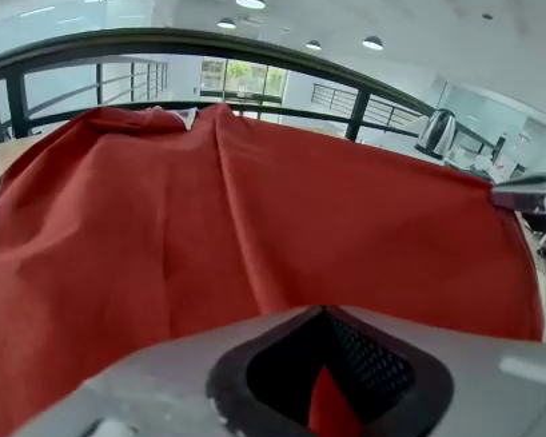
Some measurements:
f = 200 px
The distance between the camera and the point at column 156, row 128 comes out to 16.7 in.
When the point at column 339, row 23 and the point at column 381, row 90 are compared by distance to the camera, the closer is the point at column 381, row 90.
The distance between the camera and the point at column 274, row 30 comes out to 184.3 in.
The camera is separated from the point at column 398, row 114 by 177.2 in.
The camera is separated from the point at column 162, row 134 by 17.0 in.
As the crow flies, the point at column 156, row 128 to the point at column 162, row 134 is 0.7 in.
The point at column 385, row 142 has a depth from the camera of 30.0 in.
